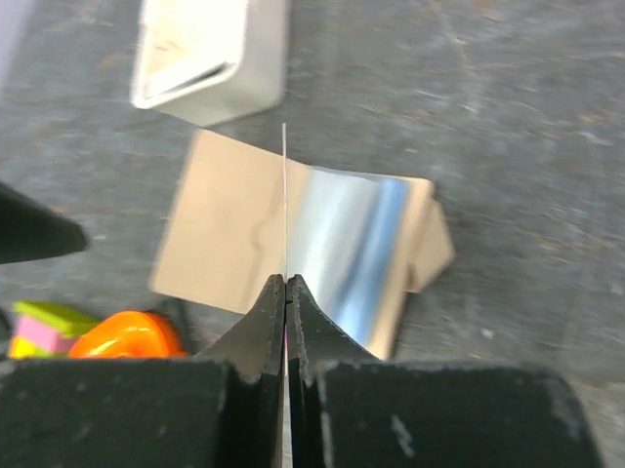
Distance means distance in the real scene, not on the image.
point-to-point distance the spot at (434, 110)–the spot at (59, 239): 0.217 metres
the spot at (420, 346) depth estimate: 0.226 metres
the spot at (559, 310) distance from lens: 0.199 metres
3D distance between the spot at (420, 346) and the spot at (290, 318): 0.142 metres
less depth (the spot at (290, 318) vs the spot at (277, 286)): the spot at (290, 318)
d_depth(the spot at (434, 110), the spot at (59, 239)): 0.042 metres
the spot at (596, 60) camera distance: 0.213 metres
